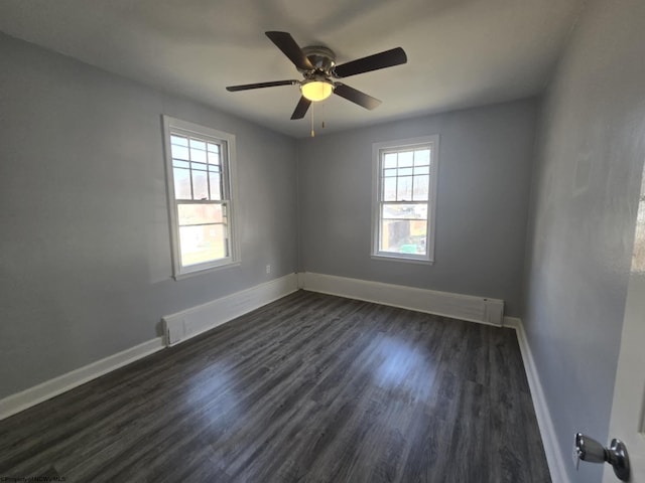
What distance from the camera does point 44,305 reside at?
2.04 m

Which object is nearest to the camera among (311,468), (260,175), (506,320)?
(311,468)

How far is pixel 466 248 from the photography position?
3.37 metres

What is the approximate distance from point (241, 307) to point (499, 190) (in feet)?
11.6

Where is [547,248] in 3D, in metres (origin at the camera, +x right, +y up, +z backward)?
(1.69, -0.05, -2.01)

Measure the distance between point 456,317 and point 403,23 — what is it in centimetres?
318

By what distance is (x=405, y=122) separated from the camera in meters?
3.59

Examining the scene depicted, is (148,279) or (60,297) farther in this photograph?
(148,279)

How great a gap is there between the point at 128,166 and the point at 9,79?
0.84 m

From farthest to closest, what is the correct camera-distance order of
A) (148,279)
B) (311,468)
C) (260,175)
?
(260,175) → (148,279) → (311,468)

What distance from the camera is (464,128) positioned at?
3.24 meters

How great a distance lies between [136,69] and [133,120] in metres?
0.43

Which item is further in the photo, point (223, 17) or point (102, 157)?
point (102, 157)

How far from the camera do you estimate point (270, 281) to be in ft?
13.6

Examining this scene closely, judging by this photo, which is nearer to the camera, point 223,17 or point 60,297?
point 223,17

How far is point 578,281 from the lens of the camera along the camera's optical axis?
4.32 feet

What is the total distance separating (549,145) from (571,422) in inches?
79.0

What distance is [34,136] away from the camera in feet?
6.40

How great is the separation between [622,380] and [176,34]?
2.72 m

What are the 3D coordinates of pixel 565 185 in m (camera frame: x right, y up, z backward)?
(1.50, 0.35, -1.65)

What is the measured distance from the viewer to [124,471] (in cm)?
148

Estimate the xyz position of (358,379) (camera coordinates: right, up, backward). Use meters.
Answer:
(0.30, -1.18, -2.27)

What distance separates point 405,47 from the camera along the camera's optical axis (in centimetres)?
200
